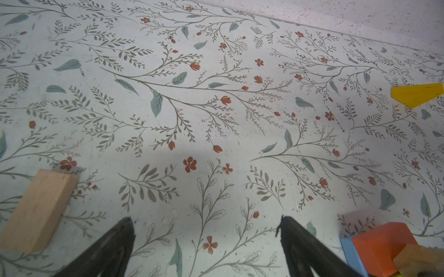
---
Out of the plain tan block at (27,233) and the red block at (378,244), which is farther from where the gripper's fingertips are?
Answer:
The red block.
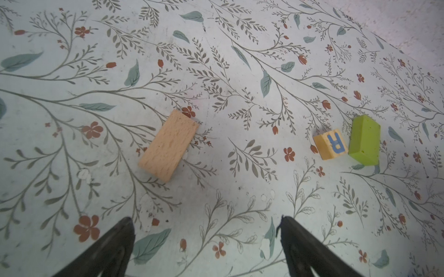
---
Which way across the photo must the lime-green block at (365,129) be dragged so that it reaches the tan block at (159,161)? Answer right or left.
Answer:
Left.
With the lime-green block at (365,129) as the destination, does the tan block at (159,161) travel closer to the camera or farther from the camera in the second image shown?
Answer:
Farther.
